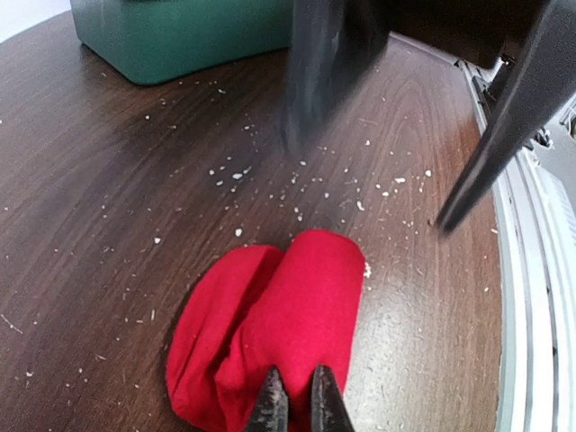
Prompt: In this image, which is closer: point [301, 197] or point [405, 78]?
Response: point [301, 197]

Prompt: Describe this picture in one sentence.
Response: A bundle of red fabric sits at the tips of a dark gripper on a brown wood-grain surface scattered with pale specks, with a green object near the top edge.

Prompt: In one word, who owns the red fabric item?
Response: Unknown

Prompt: Can you tell how far point [44, 261] is from the camera, in centimeters?
Response: 11.7

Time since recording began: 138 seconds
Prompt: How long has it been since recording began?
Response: 138 seconds

Prompt: Is it the case that the dark wooden worktop at [108, 180] is closer to the camera than the bright red knit sock at [288, 315]?
Response: no

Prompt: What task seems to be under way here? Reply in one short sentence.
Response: A gripper seems to be handling a piece of folded cloth on a table.

Prompt: In this photo, does point [114, 383] lie less than 20 centimeters from the point the shot was taken from?
Response: yes

